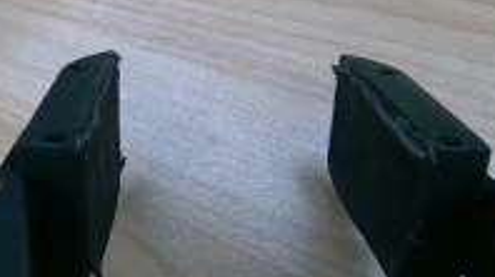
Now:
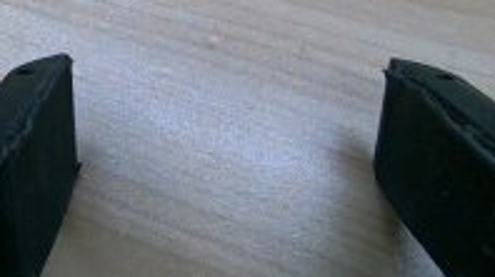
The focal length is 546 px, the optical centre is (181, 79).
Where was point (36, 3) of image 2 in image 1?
[213, 59]
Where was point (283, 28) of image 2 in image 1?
[463, 85]
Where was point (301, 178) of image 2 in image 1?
out of view
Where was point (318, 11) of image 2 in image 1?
out of view
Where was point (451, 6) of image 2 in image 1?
out of view
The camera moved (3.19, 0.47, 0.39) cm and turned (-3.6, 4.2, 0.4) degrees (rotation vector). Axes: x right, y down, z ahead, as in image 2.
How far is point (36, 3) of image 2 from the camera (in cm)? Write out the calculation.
In image 1: (213, 59)
Lens distortion: small
Corrected for the turn = (213, 59) rotated by (3.6, -4.2, -0.4) degrees = (173, 24)
Disparity in x = 173 - 36 = 137 px
Pixels from centre = 173 - 181 = -8 px
Depth = (focal length × move right - pixels from centre × move ahead) / disparity = (546 × 3.19 - (-8) × 0.39) / 137 = (1741.74 - (-3.12)) / 137 = 1744.86 / 137 = 12.7 cm
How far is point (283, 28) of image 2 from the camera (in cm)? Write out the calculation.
In image 1: (463, 85)
Lens distortion: small
Corrected for the turn = (463, 85) rotated by (3.6, -4.2, -0.4) degrees = (414, 49)
Disparity in x = 414 - 283 = 131 px
Pixels from centre = 414 - 181 = 233 px
Depth = (focal length × move right - pixels from centre × move ahead) / disparity = (546 × 3.19 - 233 × 0.39) / 131 = (1741.74 - 90.87) / 131 = 1650.87 / 131 = 12.6 cm
